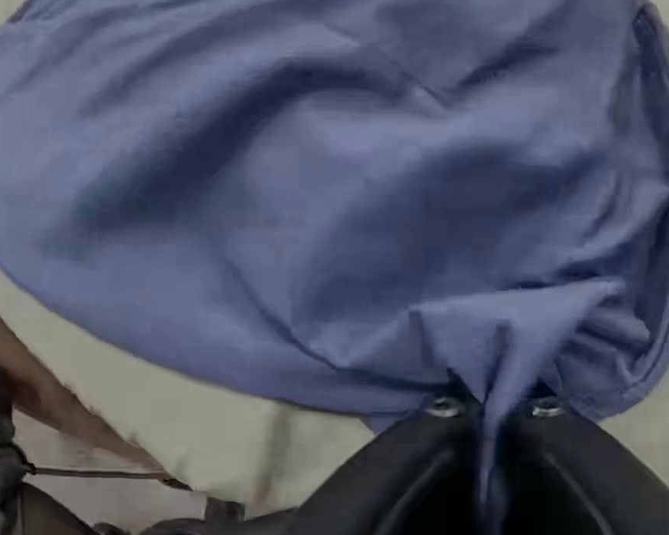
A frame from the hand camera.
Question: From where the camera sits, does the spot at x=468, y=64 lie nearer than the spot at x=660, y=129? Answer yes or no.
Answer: No

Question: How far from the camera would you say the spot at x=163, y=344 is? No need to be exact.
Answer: 15cm

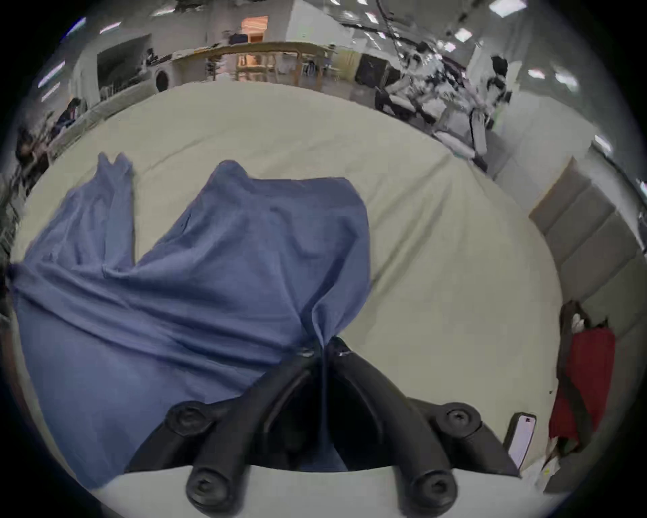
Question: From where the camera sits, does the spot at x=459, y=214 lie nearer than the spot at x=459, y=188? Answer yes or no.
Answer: Yes

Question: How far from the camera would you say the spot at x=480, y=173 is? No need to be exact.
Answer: 46cm

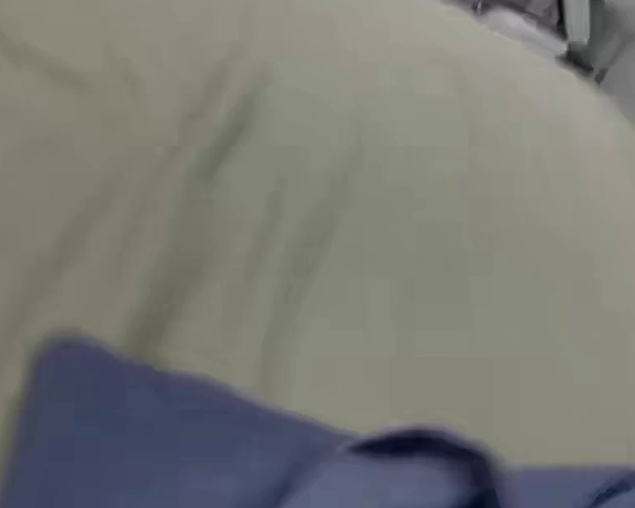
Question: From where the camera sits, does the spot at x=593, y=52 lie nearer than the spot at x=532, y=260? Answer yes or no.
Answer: No

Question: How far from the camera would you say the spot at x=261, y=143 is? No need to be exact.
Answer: 24cm

